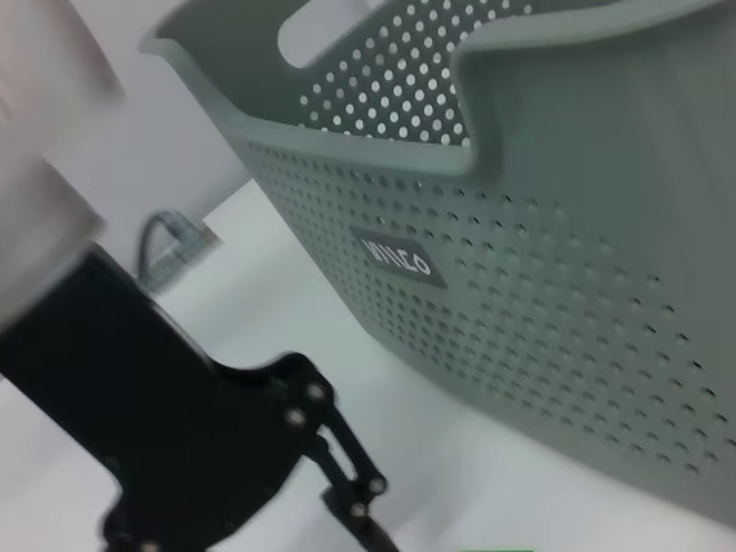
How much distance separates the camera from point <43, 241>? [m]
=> around 0.242 m
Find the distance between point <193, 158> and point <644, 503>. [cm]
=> around 55.5 cm
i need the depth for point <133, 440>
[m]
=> around 0.268 m
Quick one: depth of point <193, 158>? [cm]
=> around 79.6 cm
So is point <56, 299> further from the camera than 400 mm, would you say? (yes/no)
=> no
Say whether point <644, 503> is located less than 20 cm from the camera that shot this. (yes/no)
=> no
